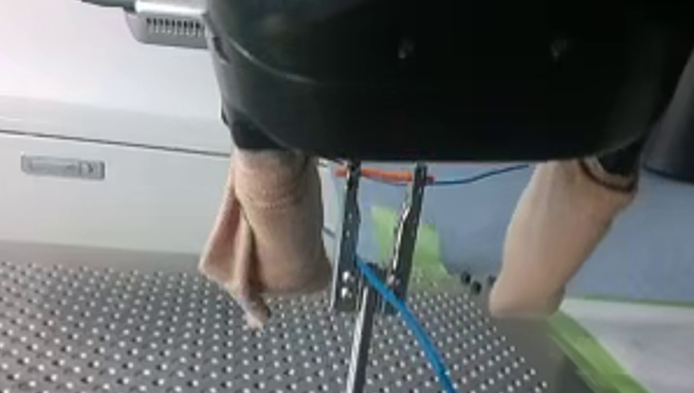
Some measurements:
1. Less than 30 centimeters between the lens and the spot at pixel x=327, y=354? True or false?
False.
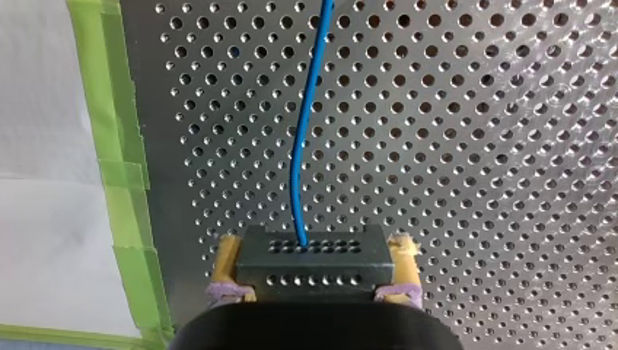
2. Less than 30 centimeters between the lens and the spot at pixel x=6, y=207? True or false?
False.
